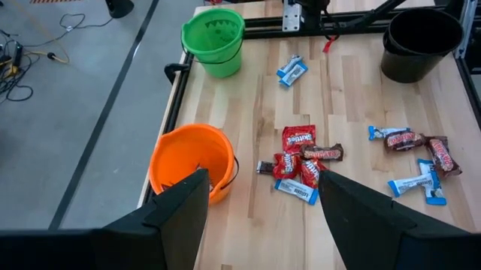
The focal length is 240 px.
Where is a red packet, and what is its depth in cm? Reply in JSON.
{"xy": [297, 135], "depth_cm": 59.0}
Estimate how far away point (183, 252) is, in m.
0.074
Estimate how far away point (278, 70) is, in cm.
70.4
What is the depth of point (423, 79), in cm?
61.0
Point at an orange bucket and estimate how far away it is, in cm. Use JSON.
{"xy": [194, 147], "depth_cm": 54.7}
